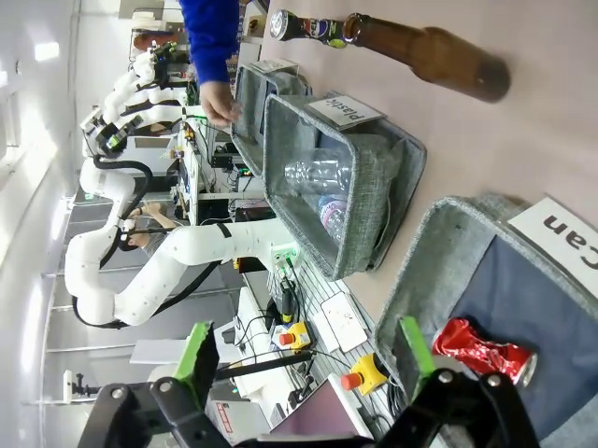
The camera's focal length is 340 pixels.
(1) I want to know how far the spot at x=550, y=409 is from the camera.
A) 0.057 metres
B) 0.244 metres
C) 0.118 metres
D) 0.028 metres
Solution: B
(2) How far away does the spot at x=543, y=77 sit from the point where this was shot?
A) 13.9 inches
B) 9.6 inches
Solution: B
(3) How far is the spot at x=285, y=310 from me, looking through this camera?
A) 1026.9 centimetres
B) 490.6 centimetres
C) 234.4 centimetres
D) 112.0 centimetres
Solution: D
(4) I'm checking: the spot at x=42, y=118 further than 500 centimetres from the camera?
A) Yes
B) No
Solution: B
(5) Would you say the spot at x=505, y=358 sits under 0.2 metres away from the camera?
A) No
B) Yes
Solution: A
